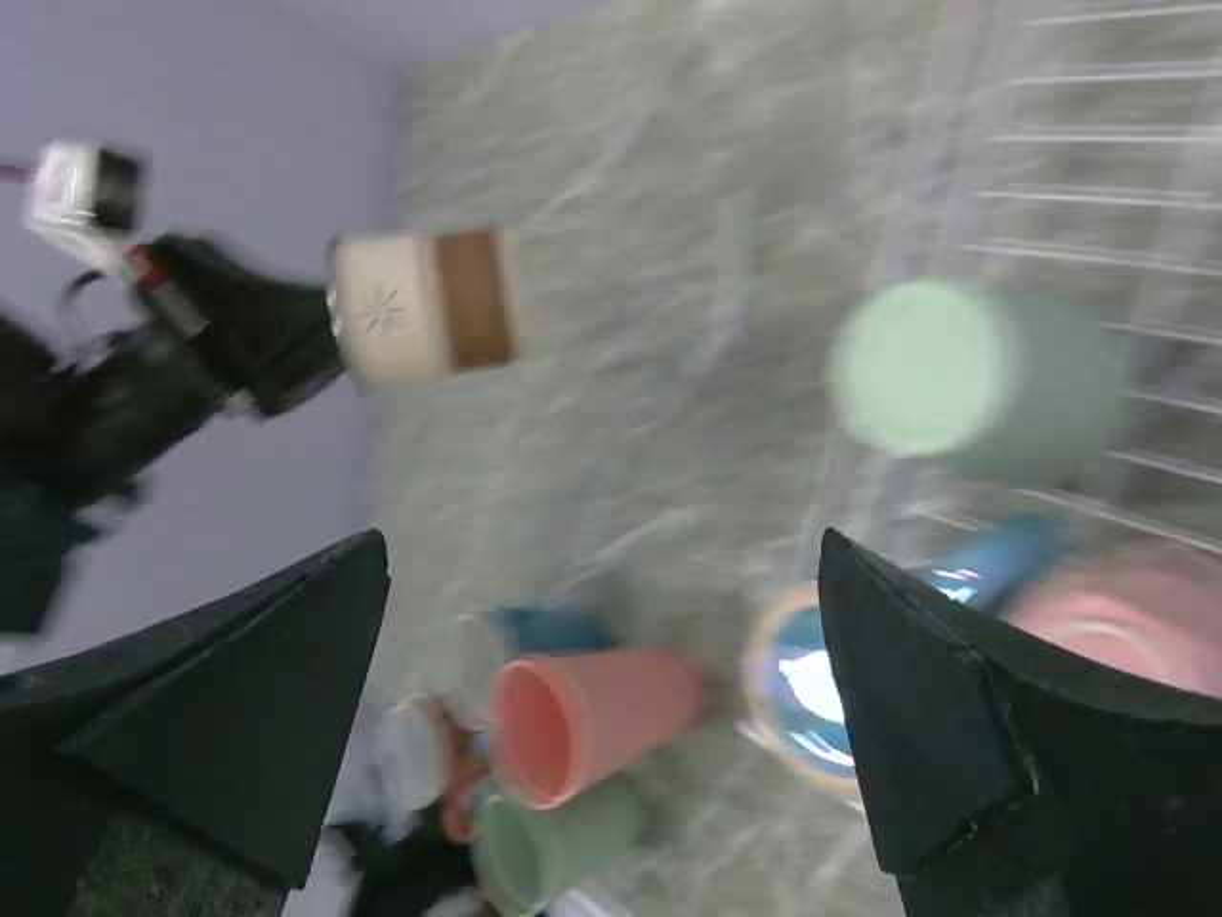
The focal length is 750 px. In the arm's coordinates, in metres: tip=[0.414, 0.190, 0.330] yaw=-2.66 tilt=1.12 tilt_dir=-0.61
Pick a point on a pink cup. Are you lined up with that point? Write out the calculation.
Pink cup: pixel (575, 717)
Going straight down, the gripper lands at: (1047, 514)
Error right in the picture ≈ -0.217 m
Error up in the picture ≈ -0.119 m
Picture right, in the arm's axes = (cos(yaw), sin(yaw)) = (cos(-2.66), sin(-2.66)) = (-0.886, -0.463)
Picture up, in the arm's axes = (-sin(yaw), cos(yaw)) = (0.463, -0.886)
Move = error right × picture right + error up × picture up = -0.217 × (-0.886, -0.463) + (-0.119) × (0.463, -0.886) = (0.137, 0.206) m
Goal = tip + move = (0.414, 0.190) + (0.137, 0.206) = (0.551, 0.396) m
Length of the move = √(0.137² + 0.206²) = 0.247 m
Lined up (within 0.02 m)? 0.247 ≥ 0.02, so no
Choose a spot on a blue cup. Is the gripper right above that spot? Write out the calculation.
Blue cup: pixel (489, 639)
Going straight down, the gripper lands at: (1047, 514)
Error right in the picture ≈ -0.348 m
Error up in the picture ≈ -0.097 m
Picture right, in the arm's axes = (cos(yaw), sin(yaw)) = (cos(-2.66), sin(-2.66)) = (-0.886, -0.463)
Picture up, in the arm's axes = (-sin(yaw), cos(yaw)) = (0.463, -0.886)
Move = error right × picture right + error up × picture up = -0.348 × (-0.886, -0.463) + (-0.097) × (0.463, -0.886) = (0.263, 0.247) m
Goal = tip + move = (0.414, 0.190) + (0.263, 0.247) = (0.677, 0.437) m
Length of the move = √(0.263² + 0.247²) = 0.361 m
Lined up (within 0.02 m)? 0.361 ≥ 0.02, so no
